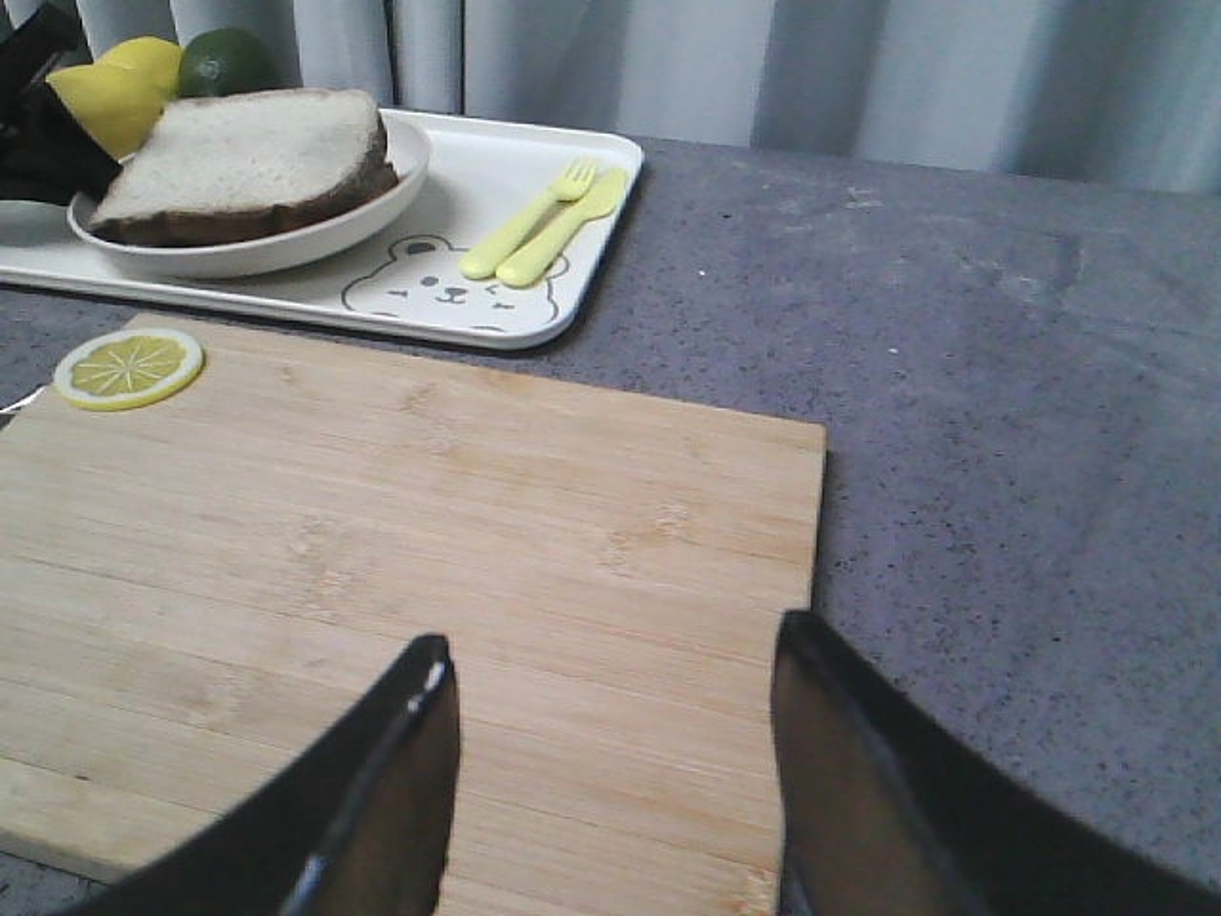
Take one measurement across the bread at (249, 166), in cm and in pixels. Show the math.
Actual size: about 14.1 cm
Opposite edges: (114, 180), (384, 153)
Size in pixels = sqrt((384 - 114)^2 + (180 - 153)^2) = 271 px
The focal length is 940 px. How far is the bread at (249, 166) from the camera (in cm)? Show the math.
Depth = focal length * actual size / size in pixels = 940 * 14.1 / 271 = 48.9 cm
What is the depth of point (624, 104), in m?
0.738
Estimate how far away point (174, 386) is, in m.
0.402
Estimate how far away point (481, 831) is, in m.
0.253
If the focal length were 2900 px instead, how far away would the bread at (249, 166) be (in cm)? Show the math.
Depth = focal length * actual size / size in pixels = 2900 * 14.1 / 271 = 150.9 cm
